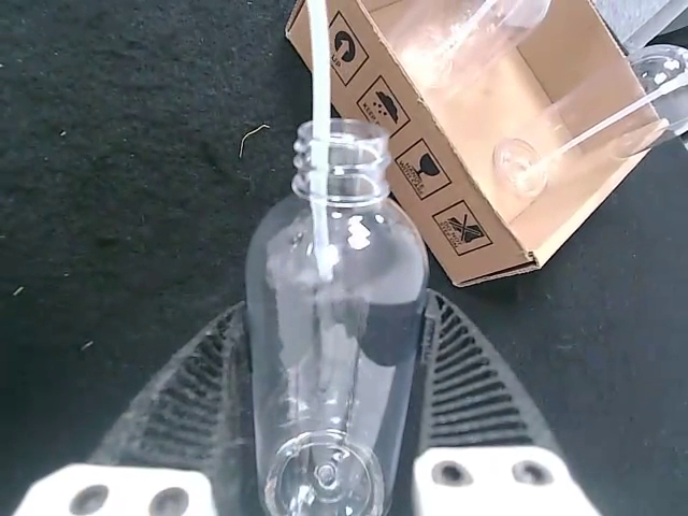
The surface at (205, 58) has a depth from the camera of 21.5 centimetres.
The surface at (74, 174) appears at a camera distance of 18.0 centimetres.
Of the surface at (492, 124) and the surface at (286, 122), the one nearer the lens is the surface at (286, 122).
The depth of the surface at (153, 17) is 20.9 centimetres.
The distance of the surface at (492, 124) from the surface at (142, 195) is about 19.6 centimetres.
